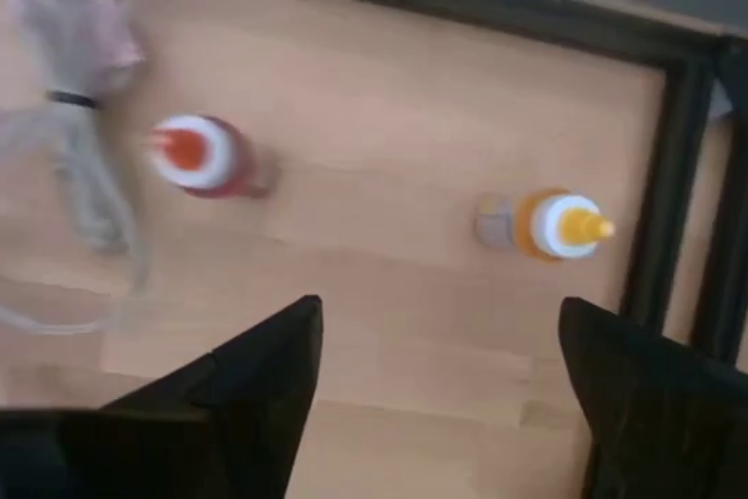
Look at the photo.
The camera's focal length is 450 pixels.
Along the approach direction, how far must the gripper still advance to reach the yellow-tipped bottle at (549, 223)? [inches] No need to be exact. Don't use digits. -> three inches
quick check: the yellow-tipped bottle at (549, 223) left or right of the tool tip -> right
